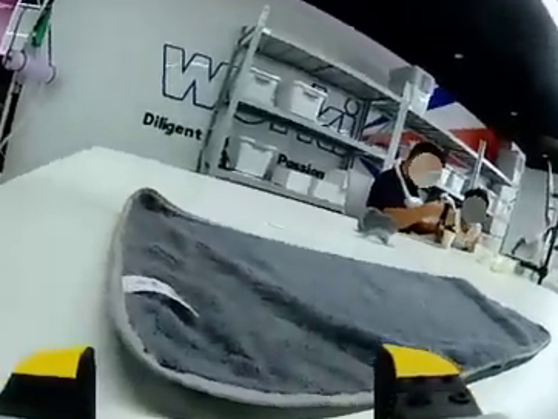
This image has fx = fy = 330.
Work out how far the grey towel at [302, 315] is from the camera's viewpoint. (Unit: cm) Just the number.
24.2
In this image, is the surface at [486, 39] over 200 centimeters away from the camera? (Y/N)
Y.
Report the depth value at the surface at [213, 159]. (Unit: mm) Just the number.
2254
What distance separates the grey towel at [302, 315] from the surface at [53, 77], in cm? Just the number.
242.1
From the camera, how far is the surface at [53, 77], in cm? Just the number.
175.2
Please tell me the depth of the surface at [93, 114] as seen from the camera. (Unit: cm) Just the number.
223.5
